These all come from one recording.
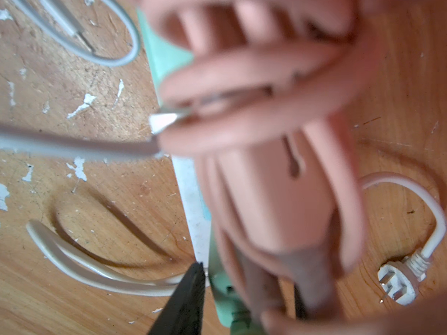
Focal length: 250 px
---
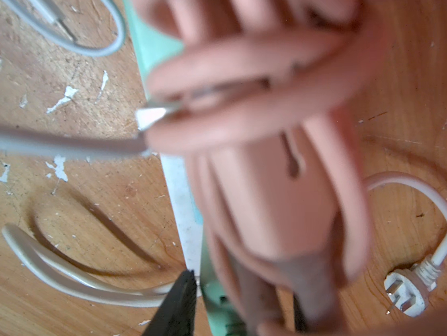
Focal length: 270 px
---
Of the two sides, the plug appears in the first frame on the right.
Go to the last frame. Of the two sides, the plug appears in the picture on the right.
